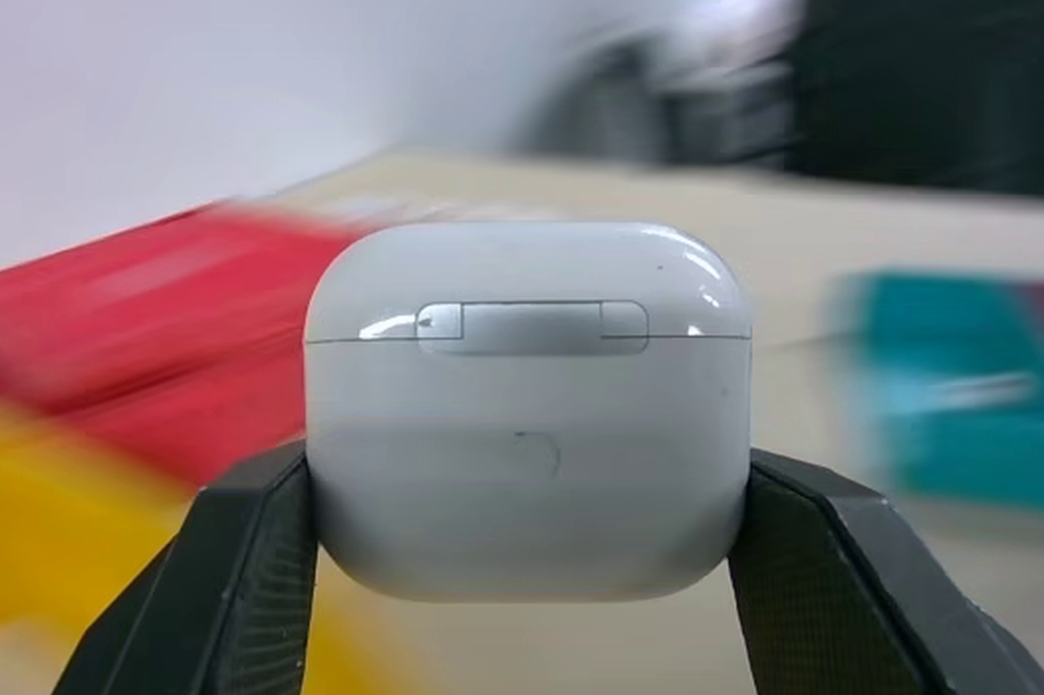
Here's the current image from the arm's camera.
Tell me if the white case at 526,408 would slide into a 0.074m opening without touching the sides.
Yep
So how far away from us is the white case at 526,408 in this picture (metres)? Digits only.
0.082
